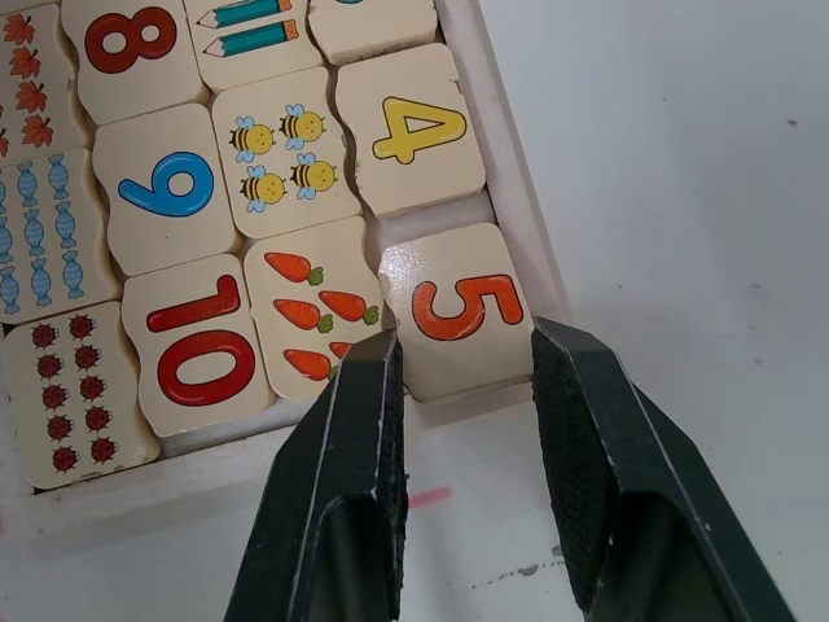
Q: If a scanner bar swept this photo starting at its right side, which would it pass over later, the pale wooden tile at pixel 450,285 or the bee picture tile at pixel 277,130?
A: The bee picture tile
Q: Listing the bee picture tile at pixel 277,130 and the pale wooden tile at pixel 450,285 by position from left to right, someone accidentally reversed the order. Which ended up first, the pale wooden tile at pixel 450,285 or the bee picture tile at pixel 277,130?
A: The pale wooden tile
